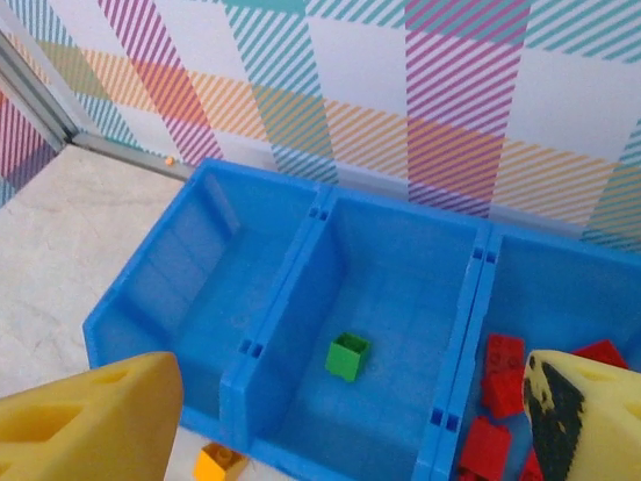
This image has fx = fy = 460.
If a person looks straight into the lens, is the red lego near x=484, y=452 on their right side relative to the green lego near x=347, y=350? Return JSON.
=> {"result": "no"}
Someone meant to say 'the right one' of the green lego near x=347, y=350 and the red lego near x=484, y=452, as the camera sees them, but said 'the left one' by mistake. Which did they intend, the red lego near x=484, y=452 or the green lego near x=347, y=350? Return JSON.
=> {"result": "the red lego"}
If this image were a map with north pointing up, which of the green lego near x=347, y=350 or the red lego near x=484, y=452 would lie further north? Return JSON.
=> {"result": "the green lego"}
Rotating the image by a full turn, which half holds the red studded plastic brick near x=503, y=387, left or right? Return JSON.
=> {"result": "right"}
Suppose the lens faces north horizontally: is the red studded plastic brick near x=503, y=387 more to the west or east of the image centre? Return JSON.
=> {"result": "east"}
